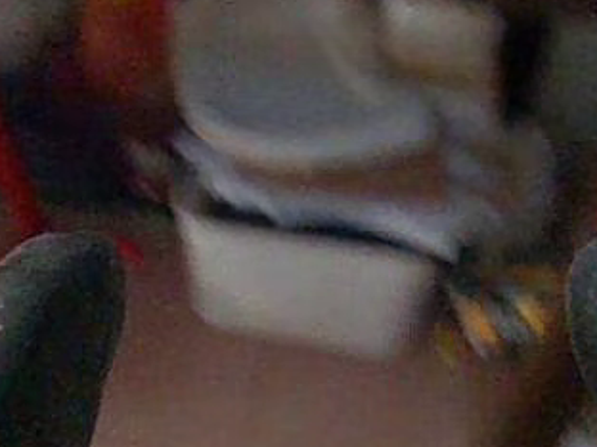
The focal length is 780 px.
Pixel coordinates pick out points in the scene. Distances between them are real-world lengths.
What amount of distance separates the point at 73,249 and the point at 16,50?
905 millimetres

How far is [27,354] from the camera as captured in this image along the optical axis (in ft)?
0.23

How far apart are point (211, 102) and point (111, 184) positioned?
0.26m

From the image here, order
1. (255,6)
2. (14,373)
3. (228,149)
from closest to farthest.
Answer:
(14,373)
(228,149)
(255,6)

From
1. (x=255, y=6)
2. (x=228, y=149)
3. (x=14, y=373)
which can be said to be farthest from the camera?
(x=255, y=6)

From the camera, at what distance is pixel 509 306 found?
0.95 meters

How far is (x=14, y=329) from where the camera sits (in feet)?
0.23

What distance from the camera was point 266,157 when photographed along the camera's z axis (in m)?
0.81

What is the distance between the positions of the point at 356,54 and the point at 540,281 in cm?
36.1

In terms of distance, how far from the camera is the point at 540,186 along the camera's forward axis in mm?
952

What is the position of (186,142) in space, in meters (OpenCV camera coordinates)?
(-0.120, -0.086, 0.834)

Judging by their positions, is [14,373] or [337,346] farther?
[337,346]

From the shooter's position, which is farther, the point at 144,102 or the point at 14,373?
the point at 144,102

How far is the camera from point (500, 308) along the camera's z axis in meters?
0.95

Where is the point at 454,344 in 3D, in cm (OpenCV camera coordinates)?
(19.0, 14.9, 94.5)

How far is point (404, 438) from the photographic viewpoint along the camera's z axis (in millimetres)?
858

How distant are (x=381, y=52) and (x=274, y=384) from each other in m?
0.41

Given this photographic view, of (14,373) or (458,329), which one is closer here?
(14,373)

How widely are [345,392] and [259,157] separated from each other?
11.45 inches

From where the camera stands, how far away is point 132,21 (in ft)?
3.10

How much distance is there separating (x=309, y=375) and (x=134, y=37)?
0.45 m

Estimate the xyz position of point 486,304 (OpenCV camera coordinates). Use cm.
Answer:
(23.2, 10.1, 95.6)

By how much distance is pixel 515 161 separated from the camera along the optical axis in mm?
943
